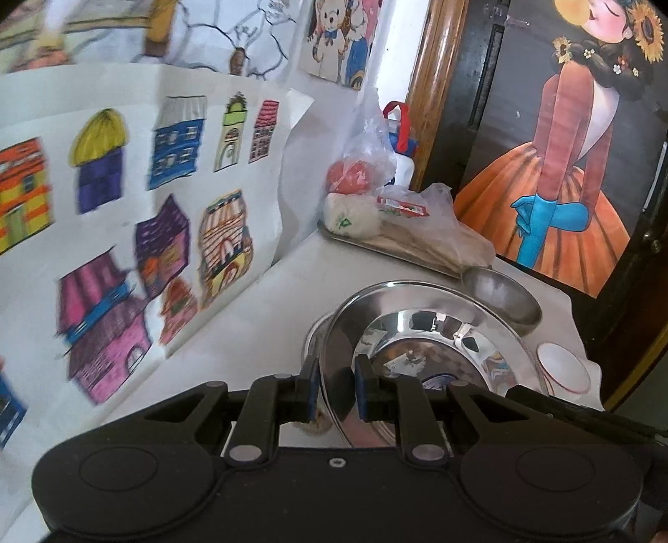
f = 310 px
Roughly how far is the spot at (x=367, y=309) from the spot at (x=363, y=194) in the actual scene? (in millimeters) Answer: My estimate is 338 mm.
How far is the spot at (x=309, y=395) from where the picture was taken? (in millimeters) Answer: Depth: 100 mm.
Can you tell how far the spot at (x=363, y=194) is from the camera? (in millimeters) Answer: Roughly 490 mm.
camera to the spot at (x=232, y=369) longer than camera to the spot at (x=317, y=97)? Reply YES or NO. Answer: NO.
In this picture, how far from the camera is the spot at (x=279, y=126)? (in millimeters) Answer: Estimated at 294 mm.
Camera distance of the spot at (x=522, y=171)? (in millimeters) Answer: 717 mm.
